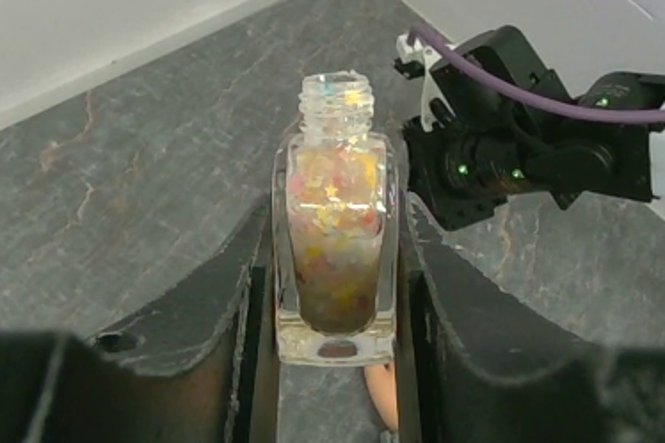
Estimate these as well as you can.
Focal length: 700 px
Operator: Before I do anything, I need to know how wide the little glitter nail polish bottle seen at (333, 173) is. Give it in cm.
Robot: 2.0 cm, roughly.
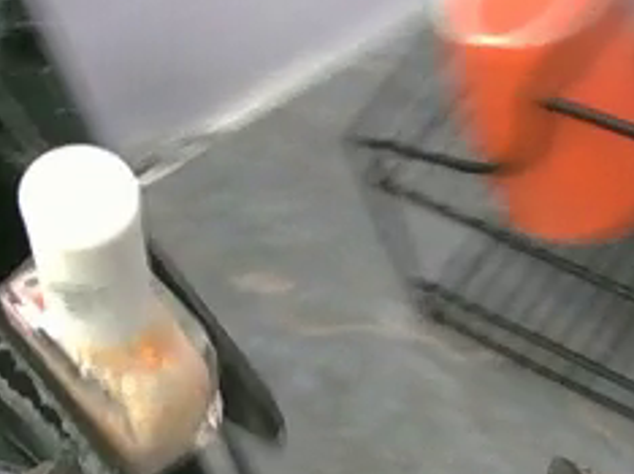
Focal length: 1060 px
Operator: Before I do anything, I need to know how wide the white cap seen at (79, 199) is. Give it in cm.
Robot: 1.5 cm, roughly.
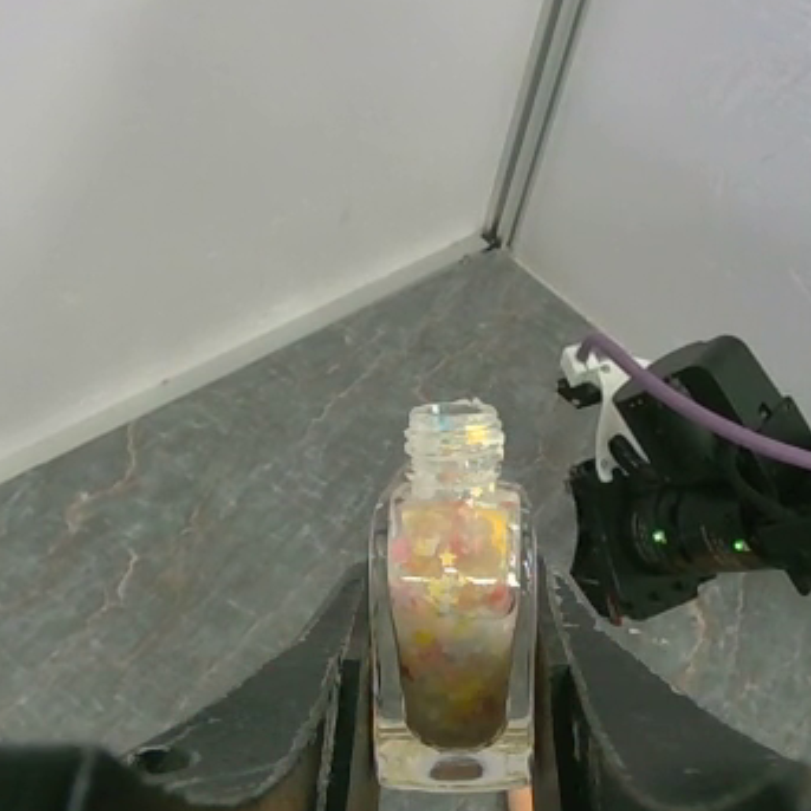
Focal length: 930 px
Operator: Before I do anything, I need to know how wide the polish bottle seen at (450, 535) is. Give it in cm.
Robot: 2.0 cm, roughly.
